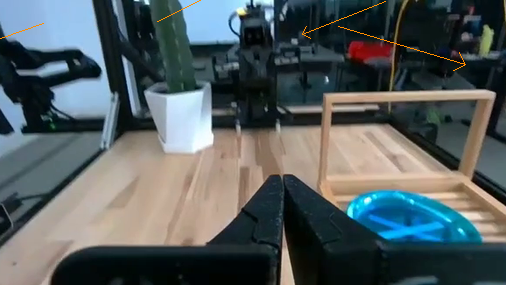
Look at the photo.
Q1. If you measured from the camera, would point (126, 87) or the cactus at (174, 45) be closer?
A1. The closer one is the cactus at (174, 45).

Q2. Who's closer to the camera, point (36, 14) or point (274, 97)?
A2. The nearer one is point (274, 97).

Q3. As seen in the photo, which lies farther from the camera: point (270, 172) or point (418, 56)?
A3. Point (418, 56).

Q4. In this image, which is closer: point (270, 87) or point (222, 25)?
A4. point (270, 87)

